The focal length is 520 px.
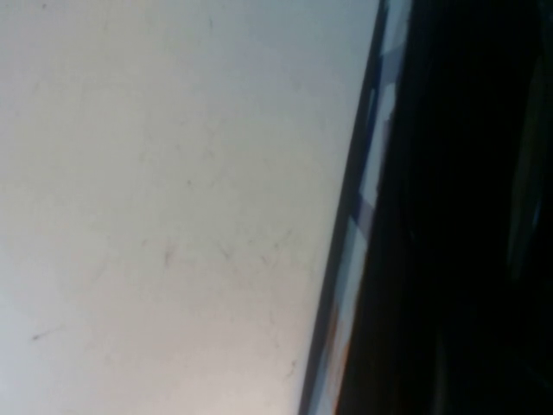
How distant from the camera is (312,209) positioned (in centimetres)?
14.6

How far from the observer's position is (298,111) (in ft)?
0.464

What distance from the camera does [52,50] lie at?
0.141 meters

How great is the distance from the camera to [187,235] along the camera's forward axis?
14.8cm

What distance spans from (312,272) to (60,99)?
0.084 meters

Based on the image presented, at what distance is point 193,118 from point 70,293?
0.061 meters

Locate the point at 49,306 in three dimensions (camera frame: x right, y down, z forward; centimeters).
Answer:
(-6.4, 2.5, 15.0)

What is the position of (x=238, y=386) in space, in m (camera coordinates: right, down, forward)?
(-0.011, 0.050, 0.156)

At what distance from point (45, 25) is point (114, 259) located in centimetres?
6.6

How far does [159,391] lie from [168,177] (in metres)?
0.063

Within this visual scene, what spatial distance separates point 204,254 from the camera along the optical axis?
0.489 feet

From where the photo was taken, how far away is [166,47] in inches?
5.59

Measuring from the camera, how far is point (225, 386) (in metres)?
0.156

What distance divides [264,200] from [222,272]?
2.4 cm

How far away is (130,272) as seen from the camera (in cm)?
15.1

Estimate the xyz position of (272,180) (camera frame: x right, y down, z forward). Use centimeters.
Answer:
(-0.1, -1.1, 14.5)

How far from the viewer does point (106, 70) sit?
0.142 metres
